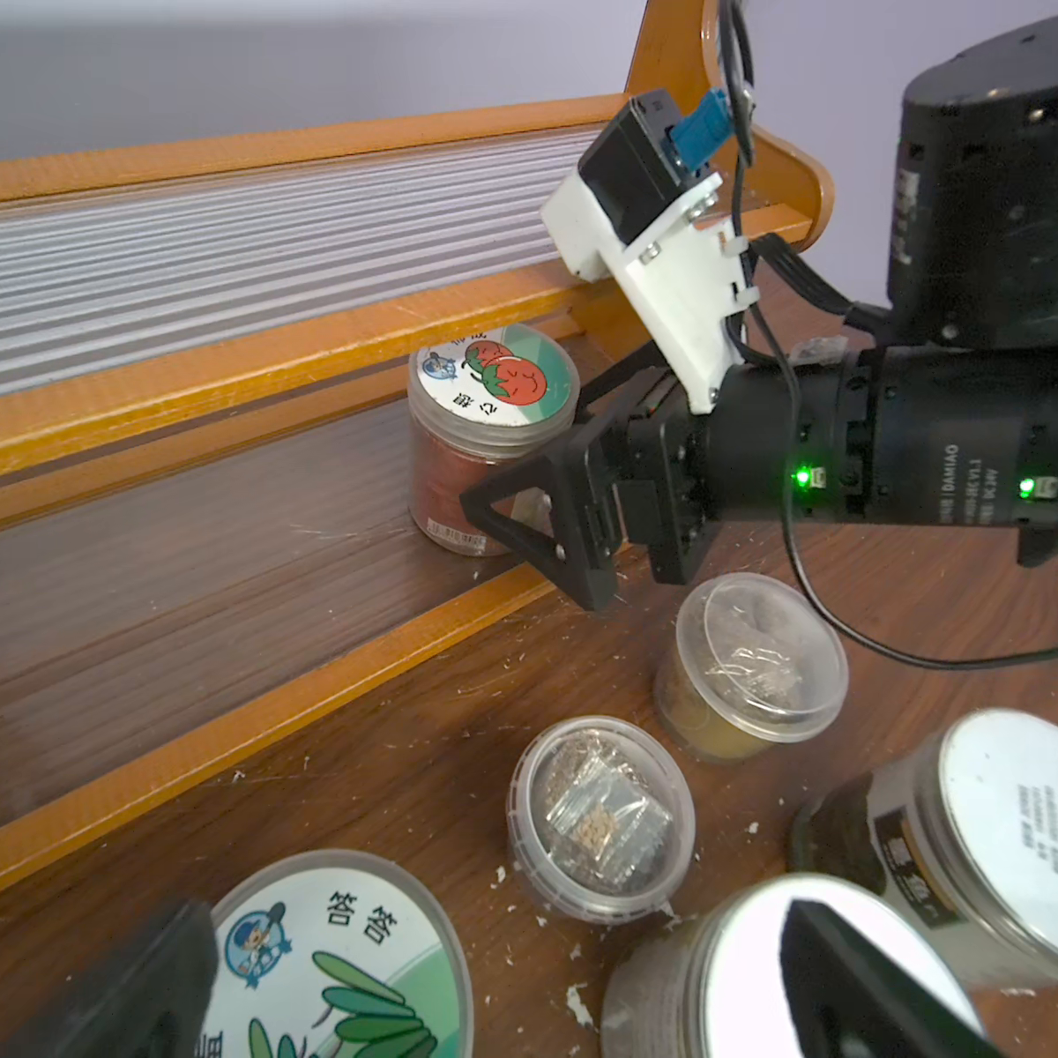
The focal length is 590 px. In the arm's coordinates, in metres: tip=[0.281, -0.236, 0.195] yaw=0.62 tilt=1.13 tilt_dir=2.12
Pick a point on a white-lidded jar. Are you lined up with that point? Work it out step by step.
White-lidded jar: at (1002, 835)
Going straight down, the gripper lands at: (436, 963)
Error right in the picture ≈ 0.188 m
Error up in the picture ≈ 0.036 m
Picture right, in the arm's axes = (cos(yaw), sin(yaw)) = (cos(0.62), sin(0.62)) = (0.814, 0.581)
Picture up, in the arm's axes = (-sin(yaw), cos(yaw)) = (-0.581, 0.814)
Move = error right · picture right + error up · picture up = 0.188 · (0.814, 0.581) + 0.036 · (-0.581, 0.814) = (0.132, 0.139) m
Goal = tip + move = (0.281, -0.236) + (0.132, 0.139) = (0.413, -0.097) m
Distance to move = √(0.132² + 0.139²) = 0.192 m
Lined up (within 0.02 m)? 0.192 ≥ 0.02, so no
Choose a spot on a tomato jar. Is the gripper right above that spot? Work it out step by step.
Tomato jar: at (490, 387)
Going straight down, the gripper lands at: (436, 963)
Error right in the picture ≈ 0.012 m
Error up in the picture ≈ 0.209 m
Picture right, in the arm's axes = (cos(yaw), sin(yaw)) = (cos(0.62), sin(0.62)) = (0.814, 0.581)
Picture up, in the arm's axes = (-sin(yaw), cos(yaw)) = (-0.581, 0.814)
Move = error right · picture right + error up · picture up = 0.012 · (0.814, 0.581) + 0.209 · (-0.581, 0.814) = (-0.112, 0.177) m
Goal = tip + move = (0.281, -0.236) + (-0.112, 0.177) = (0.169, -0.059) m
Distance to move = √((-0.112)² + 0.177²) = 0.209 m
Lined up (within 0.02 m)? 0.209 ≥ 0.02, so no
